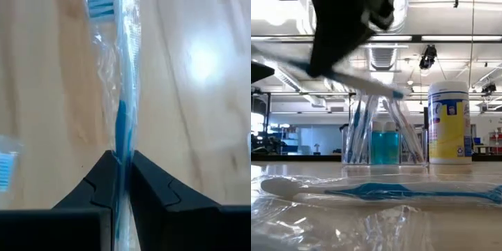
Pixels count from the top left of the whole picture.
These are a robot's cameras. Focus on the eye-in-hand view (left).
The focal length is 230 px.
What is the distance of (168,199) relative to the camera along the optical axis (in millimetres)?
64

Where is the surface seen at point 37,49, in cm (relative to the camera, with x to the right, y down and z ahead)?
(-8.2, -7.2, 20.5)

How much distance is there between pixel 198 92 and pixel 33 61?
20.4 centimetres

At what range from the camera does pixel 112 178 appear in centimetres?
7.5

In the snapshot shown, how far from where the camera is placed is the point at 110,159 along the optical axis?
93 mm

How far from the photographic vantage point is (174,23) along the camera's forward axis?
1.008 ft

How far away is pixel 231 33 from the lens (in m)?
0.37

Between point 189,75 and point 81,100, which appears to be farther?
point 189,75

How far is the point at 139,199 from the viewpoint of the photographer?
0.08 metres

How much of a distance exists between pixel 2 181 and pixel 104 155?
0.11 metres

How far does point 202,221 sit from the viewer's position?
0.04 metres

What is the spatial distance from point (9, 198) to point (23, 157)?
0.106 ft

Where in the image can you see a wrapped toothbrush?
[122,104]

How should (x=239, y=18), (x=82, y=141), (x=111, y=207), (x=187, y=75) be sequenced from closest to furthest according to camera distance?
1. (x=111, y=207)
2. (x=82, y=141)
3. (x=187, y=75)
4. (x=239, y=18)

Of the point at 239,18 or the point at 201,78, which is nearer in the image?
the point at 201,78

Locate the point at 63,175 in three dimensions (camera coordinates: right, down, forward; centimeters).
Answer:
(-5.3, 4.3, 19.1)

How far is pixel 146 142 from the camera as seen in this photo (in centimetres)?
24.2

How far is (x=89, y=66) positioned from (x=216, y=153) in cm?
18.6
